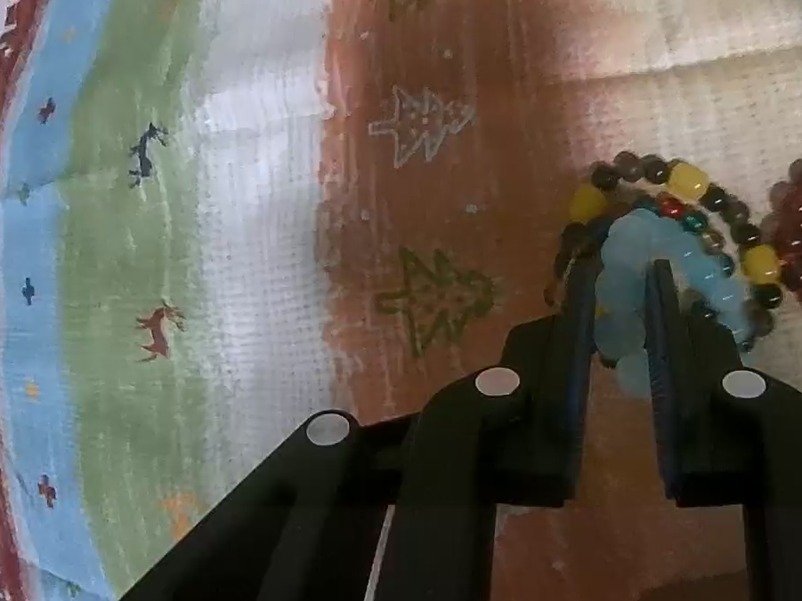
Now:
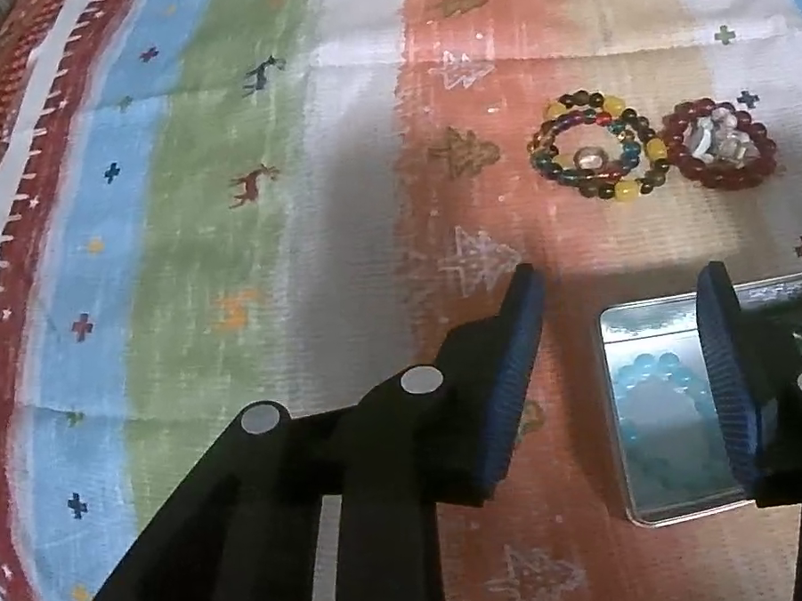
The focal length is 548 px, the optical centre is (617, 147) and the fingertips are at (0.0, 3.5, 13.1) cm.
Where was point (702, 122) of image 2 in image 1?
out of view
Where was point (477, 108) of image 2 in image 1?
[449, 205]
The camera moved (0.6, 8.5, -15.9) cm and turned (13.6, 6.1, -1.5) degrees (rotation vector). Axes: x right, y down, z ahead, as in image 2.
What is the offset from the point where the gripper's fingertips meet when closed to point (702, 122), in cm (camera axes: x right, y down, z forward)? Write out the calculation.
In image 1: out of view, so can't triangulate
Estimated depth ≈ 35.1 cm
Right of the camera = (x - centre x) * depth / focal length = (702 - 617) * 35.1 / 548 = 5.4 cm
Down from the camera = (y - centre y) * depth / focal length = (122 - 147) * 35.1 / 548 = -1.6 cm
From the fingertips = (right, down, depth) - fingertips = (5.4, -1.6, 35.1) - (0.0, 3.5, 13.1) = (5.4, -5.1, 22.0) cm
Between the fingers? no
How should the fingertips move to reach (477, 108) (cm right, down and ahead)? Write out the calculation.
In image 1: (449, 205)
Lens distortion: small
With the camera's turn undone = (449, 205) rotated by (-13.6, -6.1, 1.5) degrees = (367, 342)
Parallax in y = 342 - 108 = 234 px
Pixels from centre = 342 - 147 = 195 px
Depth = (focal length * move down - pixels from centre * move ahead) / parallax = (548 * 8.5 - 195 * (-15.9)) / 234 = (4658 - (-3100.5)) / 234 = 7758.5 / 234 = 33.2 cm
Right of the camera ≈ -8.7 cm
Down from the camera ≈ -2.4 cm
From the fingertips = (right, down, depth) - fingertips = (-8.7, -2.4, 33.2) - (0.0, 3.5, 13.1) = (-8.7, -5.9, 20.1) cm
Between the fingers? no
